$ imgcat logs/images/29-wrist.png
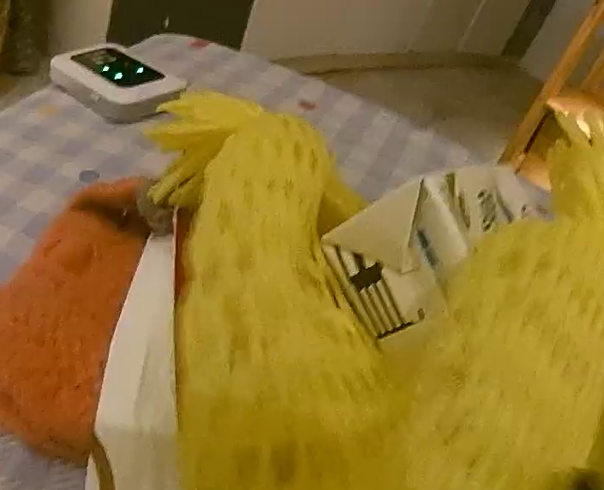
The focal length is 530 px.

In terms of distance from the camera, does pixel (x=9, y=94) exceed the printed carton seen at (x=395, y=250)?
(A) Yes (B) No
A
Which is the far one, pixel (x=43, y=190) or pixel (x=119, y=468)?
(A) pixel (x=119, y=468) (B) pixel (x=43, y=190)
B
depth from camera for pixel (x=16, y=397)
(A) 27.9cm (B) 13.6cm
B
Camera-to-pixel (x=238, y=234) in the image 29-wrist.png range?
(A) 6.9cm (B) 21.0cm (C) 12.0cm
C
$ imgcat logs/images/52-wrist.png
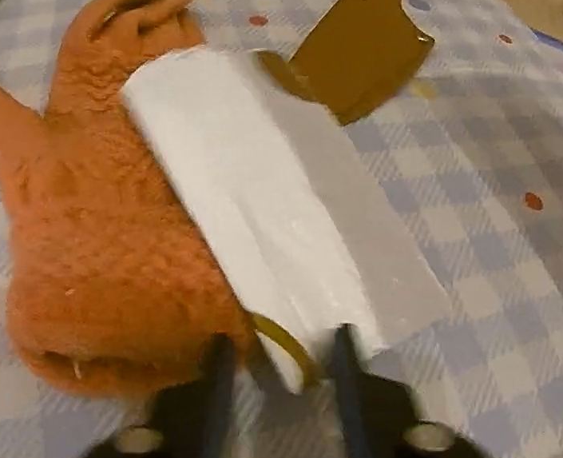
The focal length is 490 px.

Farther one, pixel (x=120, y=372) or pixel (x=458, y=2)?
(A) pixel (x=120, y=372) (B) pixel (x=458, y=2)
B
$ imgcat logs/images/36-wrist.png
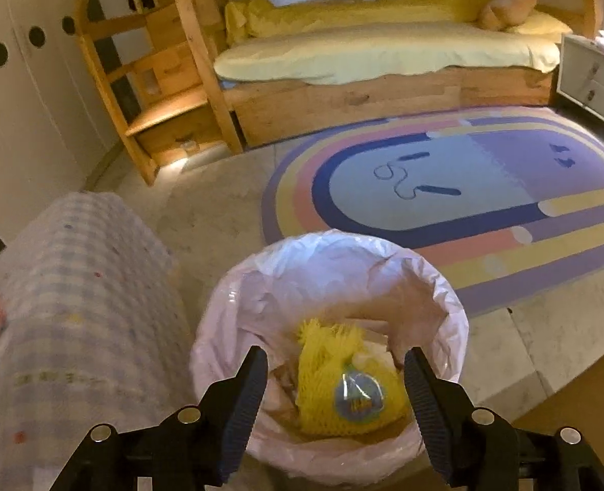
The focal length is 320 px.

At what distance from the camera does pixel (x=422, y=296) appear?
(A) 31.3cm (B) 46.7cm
A
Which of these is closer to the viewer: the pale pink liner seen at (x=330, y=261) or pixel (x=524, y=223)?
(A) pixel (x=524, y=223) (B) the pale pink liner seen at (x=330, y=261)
B
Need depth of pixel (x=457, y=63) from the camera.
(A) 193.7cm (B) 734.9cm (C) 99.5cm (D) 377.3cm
C
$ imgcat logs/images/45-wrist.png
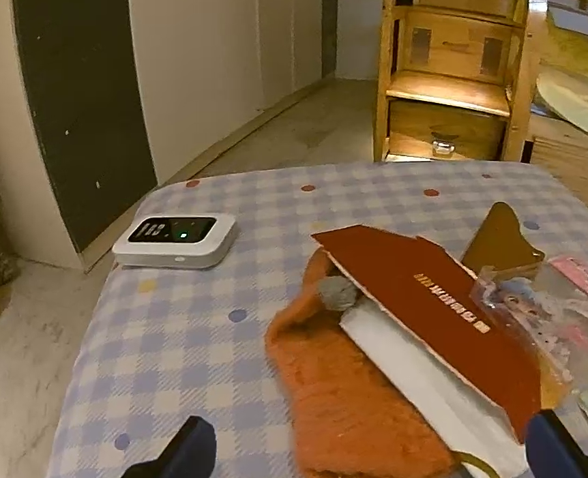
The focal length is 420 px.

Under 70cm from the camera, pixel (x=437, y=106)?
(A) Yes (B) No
B
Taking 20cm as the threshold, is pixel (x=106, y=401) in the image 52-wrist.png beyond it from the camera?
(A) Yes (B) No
B
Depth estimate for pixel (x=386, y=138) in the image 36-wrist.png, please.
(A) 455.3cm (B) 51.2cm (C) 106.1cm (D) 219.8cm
C
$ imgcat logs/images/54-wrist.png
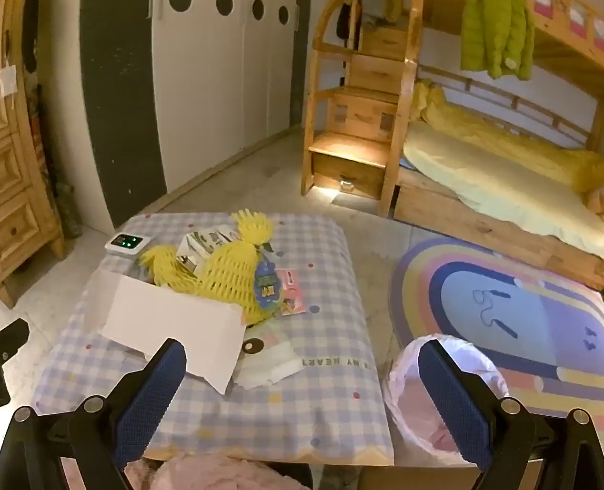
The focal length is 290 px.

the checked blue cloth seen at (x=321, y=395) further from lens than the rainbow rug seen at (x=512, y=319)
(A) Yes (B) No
B
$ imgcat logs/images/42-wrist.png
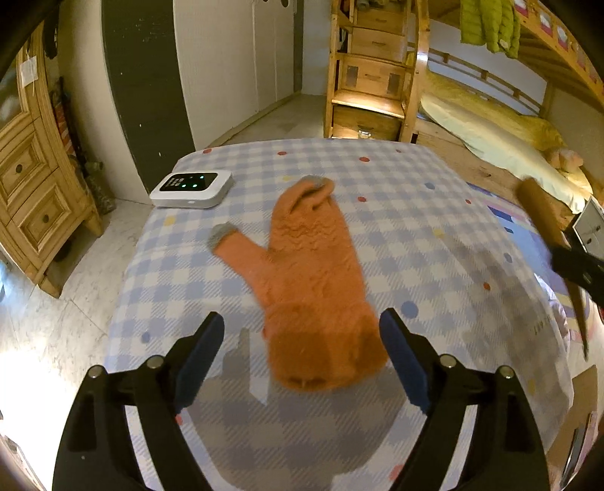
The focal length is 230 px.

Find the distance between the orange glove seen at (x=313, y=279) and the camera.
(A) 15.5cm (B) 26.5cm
A
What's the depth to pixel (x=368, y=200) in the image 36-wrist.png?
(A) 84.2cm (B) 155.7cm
A
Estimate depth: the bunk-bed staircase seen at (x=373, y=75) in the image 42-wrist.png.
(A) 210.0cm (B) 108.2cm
B
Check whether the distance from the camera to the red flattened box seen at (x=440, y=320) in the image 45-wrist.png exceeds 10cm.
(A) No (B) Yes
B
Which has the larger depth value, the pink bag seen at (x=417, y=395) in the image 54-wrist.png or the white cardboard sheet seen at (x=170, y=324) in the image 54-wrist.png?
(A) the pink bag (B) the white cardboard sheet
A
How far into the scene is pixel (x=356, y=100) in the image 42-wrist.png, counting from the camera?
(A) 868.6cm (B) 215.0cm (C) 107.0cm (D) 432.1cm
C
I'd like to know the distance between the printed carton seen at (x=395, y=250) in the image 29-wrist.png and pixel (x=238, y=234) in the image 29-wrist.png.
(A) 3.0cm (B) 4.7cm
B
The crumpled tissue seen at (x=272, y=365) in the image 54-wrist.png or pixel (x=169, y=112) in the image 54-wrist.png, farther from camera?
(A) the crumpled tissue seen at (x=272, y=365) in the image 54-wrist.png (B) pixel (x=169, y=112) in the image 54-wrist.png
B
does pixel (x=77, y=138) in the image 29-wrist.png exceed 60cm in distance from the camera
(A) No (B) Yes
A
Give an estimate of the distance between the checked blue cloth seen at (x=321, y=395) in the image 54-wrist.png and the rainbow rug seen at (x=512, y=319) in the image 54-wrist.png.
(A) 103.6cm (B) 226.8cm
A
